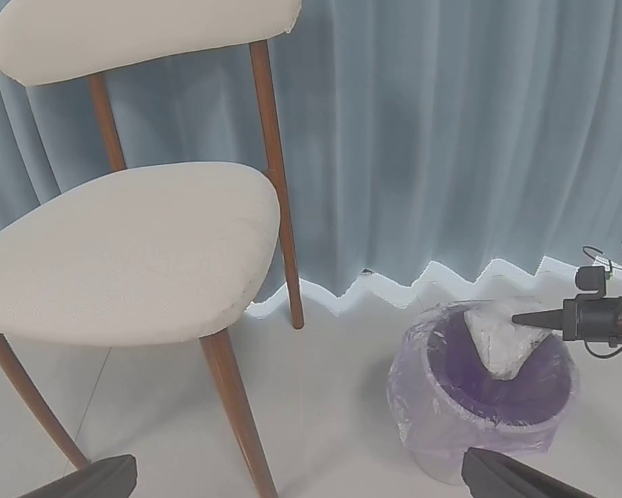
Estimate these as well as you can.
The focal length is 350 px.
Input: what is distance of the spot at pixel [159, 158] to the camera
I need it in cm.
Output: ~68.8 cm
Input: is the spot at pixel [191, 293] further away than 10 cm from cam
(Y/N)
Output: Y
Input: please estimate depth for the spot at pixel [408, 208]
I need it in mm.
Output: ~789 mm
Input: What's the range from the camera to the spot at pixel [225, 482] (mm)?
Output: ~520 mm
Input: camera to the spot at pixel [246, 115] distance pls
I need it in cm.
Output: ~63.0 cm
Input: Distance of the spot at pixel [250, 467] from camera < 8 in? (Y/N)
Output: N
